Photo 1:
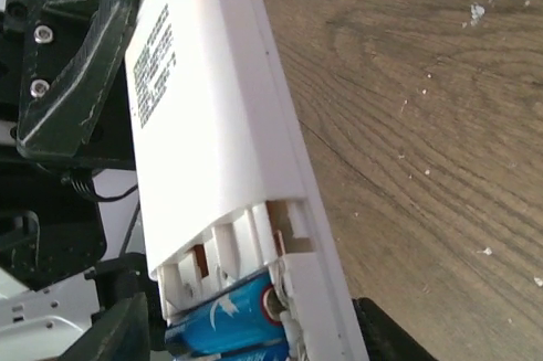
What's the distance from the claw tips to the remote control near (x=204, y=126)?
4.6 cm.
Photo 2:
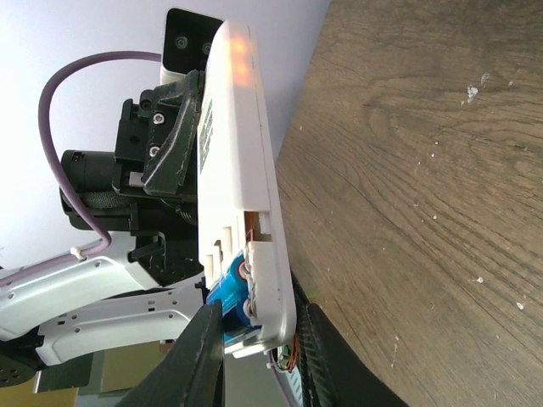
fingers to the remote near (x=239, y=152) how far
5.3 cm.
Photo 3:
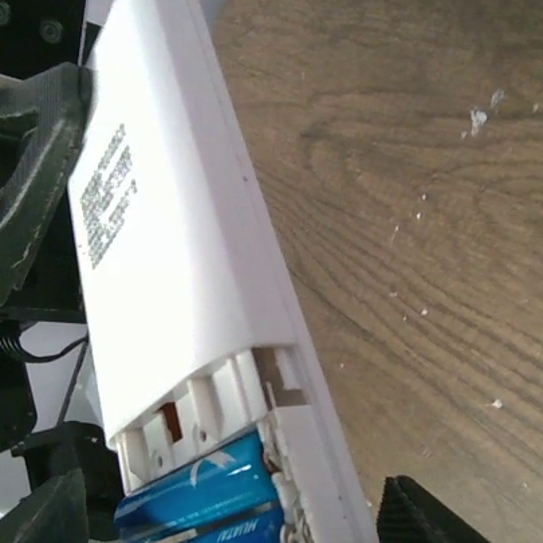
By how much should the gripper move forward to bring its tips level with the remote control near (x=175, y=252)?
1.3 cm.
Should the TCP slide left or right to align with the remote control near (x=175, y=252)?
Left.
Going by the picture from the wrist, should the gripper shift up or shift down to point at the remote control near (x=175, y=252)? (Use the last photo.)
Up.
